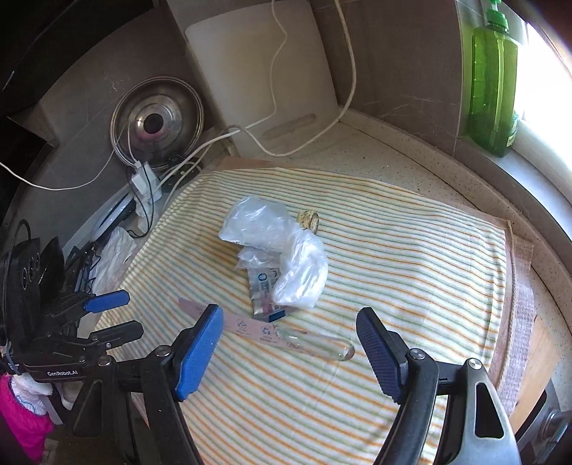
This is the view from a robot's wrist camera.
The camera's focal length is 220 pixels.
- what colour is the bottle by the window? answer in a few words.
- bright green
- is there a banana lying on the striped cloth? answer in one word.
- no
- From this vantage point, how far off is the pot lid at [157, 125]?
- approx. 19.0 inches
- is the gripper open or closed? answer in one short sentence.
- the gripper is open.
